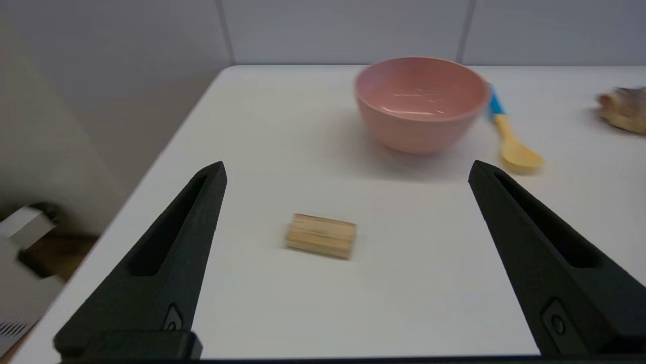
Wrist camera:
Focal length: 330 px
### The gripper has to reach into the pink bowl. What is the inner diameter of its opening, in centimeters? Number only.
14.3

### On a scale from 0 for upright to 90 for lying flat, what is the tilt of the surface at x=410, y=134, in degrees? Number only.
17

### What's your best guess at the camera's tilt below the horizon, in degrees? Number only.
43

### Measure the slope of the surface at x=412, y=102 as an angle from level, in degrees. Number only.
39

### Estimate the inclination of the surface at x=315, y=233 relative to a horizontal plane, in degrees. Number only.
4

